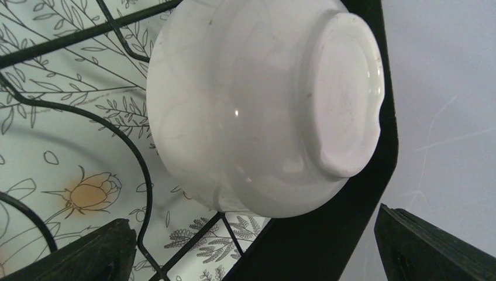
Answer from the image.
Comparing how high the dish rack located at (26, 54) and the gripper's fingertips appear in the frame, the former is higher.
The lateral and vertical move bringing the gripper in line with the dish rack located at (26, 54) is 8.2 cm left and 6.2 cm up.
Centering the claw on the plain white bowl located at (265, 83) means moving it 0.3 cm right and 5.6 cm up.
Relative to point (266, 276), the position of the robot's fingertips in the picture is higher.
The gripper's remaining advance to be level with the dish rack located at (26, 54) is 2.0 cm.
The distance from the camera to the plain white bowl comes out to 7.3 cm.
